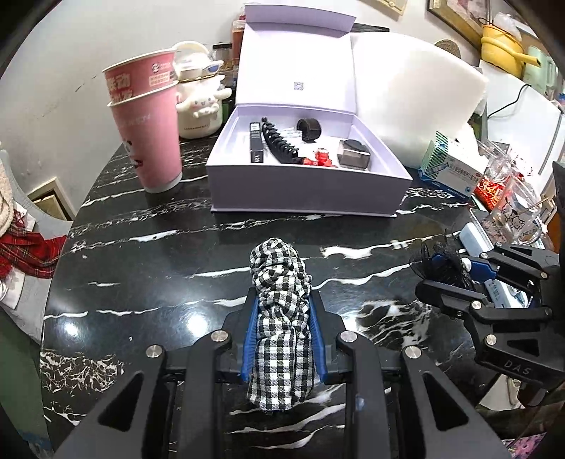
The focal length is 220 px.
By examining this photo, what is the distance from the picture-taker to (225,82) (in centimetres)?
42.9

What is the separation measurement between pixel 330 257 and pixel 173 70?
0.868ft

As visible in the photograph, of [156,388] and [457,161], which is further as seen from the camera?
[457,161]

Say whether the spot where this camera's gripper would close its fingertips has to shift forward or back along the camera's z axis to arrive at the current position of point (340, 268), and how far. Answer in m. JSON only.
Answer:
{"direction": "forward", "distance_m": 0.064}

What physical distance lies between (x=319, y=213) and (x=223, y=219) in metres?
0.106

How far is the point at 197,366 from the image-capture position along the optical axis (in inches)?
2.39

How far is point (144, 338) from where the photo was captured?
136 millimetres

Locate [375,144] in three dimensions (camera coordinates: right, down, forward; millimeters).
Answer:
(143, -143, 285)

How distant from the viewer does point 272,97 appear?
1.081 ft

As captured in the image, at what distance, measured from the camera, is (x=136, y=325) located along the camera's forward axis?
14.2cm

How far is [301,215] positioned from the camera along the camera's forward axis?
0.776 ft

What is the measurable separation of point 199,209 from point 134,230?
0.083 meters

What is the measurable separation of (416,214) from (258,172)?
0.220 metres

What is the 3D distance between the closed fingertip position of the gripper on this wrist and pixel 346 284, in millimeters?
79

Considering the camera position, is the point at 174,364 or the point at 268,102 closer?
the point at 174,364

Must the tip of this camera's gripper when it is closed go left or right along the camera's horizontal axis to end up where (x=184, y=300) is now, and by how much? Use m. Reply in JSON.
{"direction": "left", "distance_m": 0.081}

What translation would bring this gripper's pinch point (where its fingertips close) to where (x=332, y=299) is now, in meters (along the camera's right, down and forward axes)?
(0.043, 0.016, 0.043)

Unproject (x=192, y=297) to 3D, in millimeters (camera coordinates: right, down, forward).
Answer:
(-74, 49, 165)

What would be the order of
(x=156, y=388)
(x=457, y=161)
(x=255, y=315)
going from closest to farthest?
(x=156, y=388)
(x=255, y=315)
(x=457, y=161)

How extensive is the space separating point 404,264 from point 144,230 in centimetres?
28.5

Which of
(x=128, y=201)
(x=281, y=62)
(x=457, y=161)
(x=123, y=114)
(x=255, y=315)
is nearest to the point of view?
(x=255, y=315)

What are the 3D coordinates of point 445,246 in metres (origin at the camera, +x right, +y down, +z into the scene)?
(0.107, 0.005, 0.112)

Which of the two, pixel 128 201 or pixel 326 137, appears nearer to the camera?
pixel 128 201

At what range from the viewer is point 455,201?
299 millimetres

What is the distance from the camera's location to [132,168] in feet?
0.957

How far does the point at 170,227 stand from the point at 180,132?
0.757 feet

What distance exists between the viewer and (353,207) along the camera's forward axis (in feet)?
0.777
